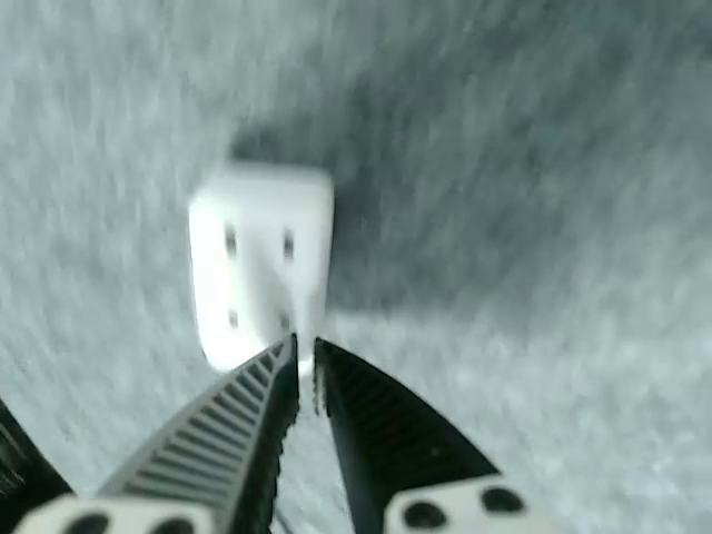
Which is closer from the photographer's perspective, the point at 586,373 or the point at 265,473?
the point at 265,473

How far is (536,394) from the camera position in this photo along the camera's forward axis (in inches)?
6.32

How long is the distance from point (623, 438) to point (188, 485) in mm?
140

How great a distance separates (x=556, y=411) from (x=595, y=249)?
57mm

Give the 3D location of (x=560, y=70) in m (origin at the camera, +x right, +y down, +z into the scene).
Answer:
(0.051, -0.046, 0.120)

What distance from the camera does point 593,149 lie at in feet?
0.411

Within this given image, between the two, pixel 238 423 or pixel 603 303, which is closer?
pixel 238 423

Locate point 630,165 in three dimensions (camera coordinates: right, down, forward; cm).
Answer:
(7.0, -2.5, 12.5)

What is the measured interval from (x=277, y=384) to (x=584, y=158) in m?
0.093

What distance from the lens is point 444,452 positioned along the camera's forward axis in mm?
89

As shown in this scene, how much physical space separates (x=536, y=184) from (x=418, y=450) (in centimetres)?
7.8

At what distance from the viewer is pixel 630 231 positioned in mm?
132

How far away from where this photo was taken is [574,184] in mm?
130

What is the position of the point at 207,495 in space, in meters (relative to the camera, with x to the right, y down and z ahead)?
(-0.021, 0.036, 0.079)

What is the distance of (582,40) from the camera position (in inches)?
4.55

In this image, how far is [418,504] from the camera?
0.073 metres

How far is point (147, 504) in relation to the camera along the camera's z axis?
0.241 feet

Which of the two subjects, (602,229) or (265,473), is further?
(602,229)

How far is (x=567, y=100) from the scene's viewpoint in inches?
4.80

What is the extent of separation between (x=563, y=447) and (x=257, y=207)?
12.6 cm

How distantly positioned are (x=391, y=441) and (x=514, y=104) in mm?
86
